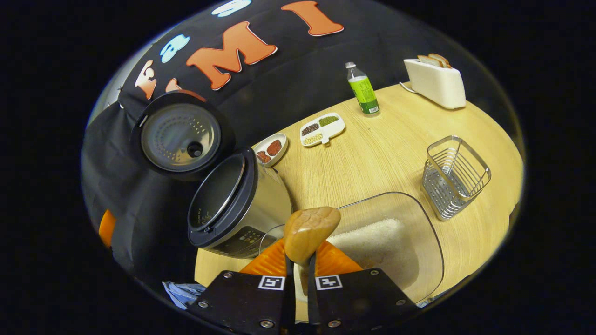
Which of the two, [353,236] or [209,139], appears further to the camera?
[209,139]

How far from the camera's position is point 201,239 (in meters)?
0.173

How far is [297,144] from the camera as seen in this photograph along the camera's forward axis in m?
0.533

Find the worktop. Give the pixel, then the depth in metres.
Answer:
(372, 163), 0.307 metres

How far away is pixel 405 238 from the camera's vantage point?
0.516 feet

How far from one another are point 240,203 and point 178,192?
74.1 centimetres

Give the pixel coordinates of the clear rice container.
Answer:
[426, 242]

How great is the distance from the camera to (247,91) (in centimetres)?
55.3

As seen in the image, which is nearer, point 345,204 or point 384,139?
point 345,204

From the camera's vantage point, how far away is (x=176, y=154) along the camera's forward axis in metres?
0.266

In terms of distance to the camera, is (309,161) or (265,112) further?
(265,112)

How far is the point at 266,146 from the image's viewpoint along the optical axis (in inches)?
25.18

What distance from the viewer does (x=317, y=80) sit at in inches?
20.66

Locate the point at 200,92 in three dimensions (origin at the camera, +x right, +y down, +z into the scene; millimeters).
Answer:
(-488, -438, 509)

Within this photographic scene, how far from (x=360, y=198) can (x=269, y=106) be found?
59.9 cm

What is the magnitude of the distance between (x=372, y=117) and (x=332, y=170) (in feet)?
0.821

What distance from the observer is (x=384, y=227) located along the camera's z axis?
0.192 meters

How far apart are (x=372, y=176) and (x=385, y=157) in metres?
0.064

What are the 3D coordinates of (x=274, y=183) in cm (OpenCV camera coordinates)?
(-4.5, 2.5, 25.9)
